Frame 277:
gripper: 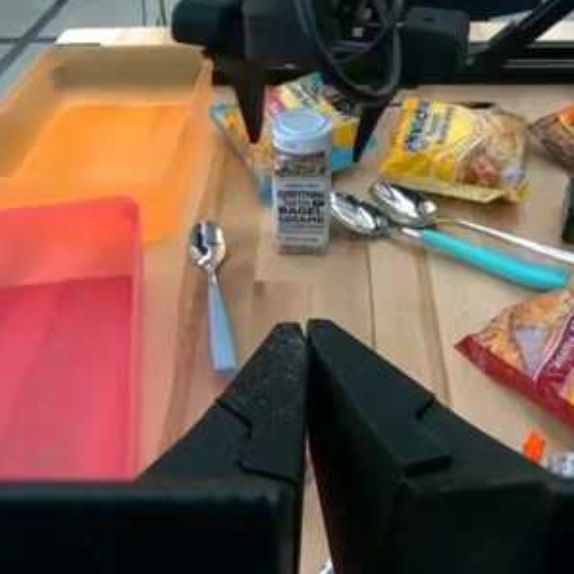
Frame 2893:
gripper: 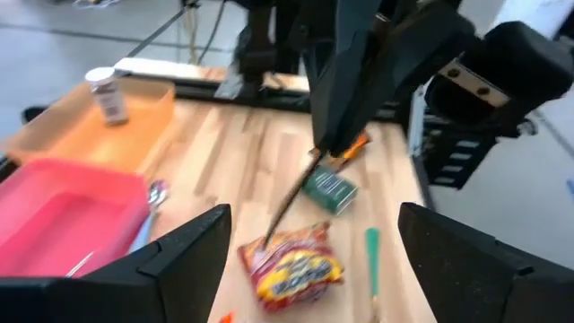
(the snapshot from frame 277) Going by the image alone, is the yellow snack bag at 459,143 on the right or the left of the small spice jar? Right.
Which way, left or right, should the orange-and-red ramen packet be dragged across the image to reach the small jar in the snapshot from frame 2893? Left.
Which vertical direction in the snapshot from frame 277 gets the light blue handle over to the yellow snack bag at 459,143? Up.
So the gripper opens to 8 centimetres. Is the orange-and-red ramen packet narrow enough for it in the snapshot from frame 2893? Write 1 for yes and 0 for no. 0
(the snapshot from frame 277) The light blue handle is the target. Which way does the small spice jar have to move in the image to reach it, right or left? Right.
